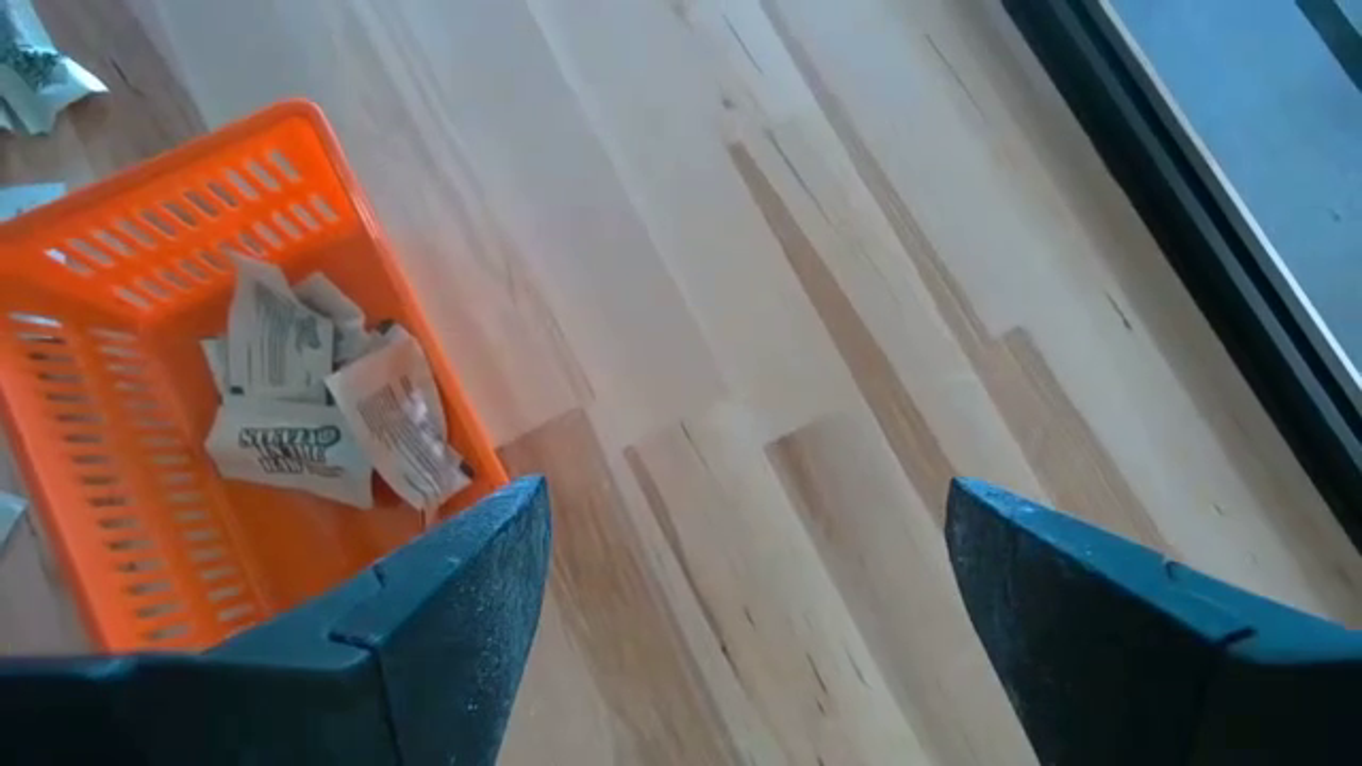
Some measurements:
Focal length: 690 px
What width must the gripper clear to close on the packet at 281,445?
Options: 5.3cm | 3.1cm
3.1cm
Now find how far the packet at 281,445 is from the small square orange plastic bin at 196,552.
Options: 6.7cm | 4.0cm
4.0cm
